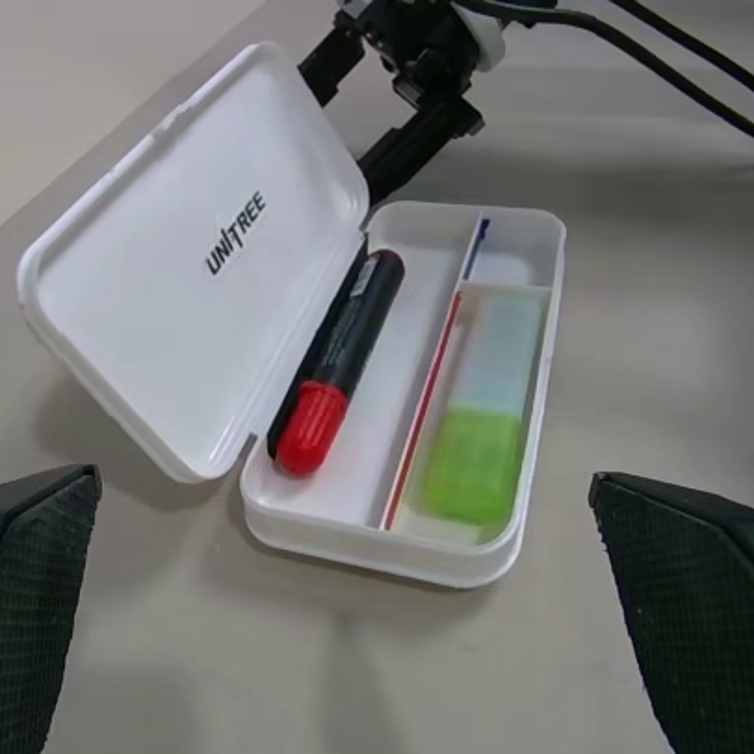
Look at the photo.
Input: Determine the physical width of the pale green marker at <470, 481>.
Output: 0.024 m
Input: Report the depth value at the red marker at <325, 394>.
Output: 0.251 m
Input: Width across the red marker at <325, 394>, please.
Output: 0.017 m
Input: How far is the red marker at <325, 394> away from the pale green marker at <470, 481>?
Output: 0.058 m
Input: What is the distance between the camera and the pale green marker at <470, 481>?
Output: 0.224 m
